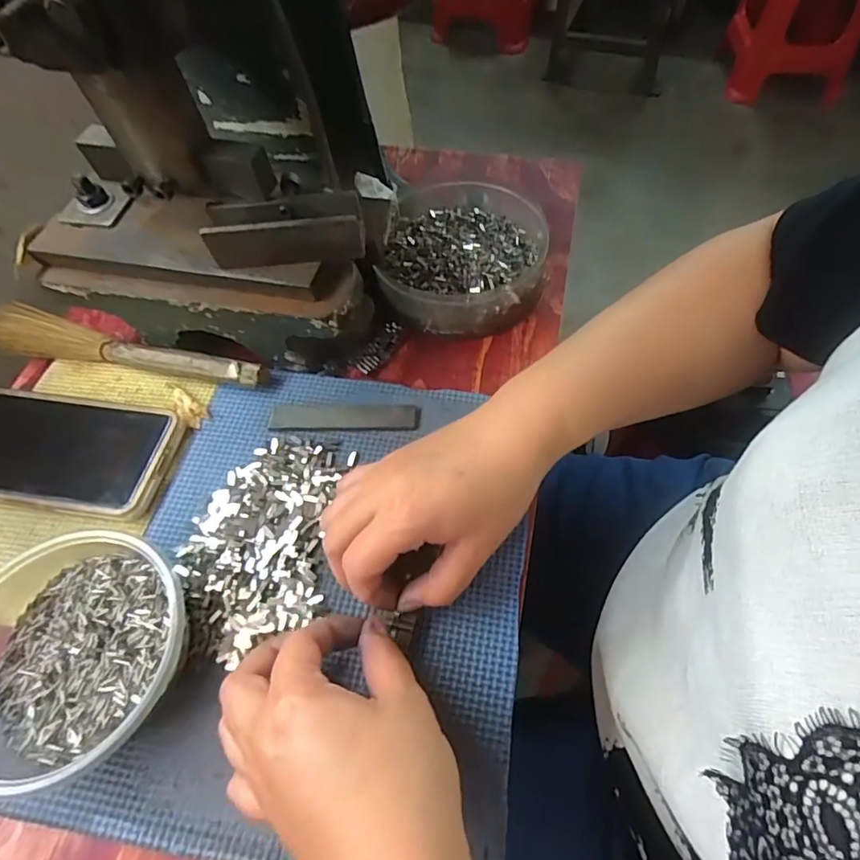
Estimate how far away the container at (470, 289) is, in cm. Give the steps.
Opposite edges: (374, 266), (546, 266)
True span ≈ 13.8 cm
Apparent span = 546 − 374 = 172 px
Focal length ≈ 530 px
Distance = focal length × true span ÷ apparent span = 530 × 13.8 ÷ 172 = 42.5 cm
